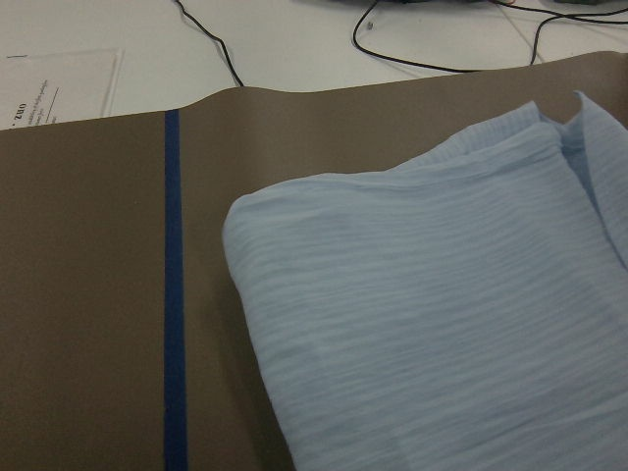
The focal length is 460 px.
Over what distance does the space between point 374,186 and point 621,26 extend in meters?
0.533

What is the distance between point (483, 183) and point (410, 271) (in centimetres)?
8.7

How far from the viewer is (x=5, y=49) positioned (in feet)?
1.814

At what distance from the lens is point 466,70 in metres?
0.530

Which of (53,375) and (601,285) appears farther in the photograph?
(601,285)

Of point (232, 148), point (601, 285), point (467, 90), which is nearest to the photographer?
point (601, 285)

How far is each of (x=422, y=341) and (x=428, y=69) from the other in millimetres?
409

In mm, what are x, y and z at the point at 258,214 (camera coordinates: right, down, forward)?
(-29, -13, 240)

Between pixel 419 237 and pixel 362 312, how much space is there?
0.200 feet

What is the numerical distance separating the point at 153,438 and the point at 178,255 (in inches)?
3.81

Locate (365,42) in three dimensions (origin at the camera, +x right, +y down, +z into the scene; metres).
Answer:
(0.063, -0.241, 0.563)

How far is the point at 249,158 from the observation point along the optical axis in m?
0.302

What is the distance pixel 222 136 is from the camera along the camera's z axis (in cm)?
31.4

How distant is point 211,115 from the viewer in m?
0.327

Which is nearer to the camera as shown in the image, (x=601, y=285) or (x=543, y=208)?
(x=601, y=285)

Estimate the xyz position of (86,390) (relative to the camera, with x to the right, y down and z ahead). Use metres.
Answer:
(-0.107, 0.072, 0.215)

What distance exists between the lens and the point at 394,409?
0.658 ft

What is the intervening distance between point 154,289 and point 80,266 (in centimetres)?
4.7

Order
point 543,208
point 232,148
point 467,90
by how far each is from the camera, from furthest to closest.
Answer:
point 467,90 > point 232,148 > point 543,208

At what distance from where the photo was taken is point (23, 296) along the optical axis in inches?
9.58

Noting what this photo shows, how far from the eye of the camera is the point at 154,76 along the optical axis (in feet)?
1.722

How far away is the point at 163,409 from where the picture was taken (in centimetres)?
21.0
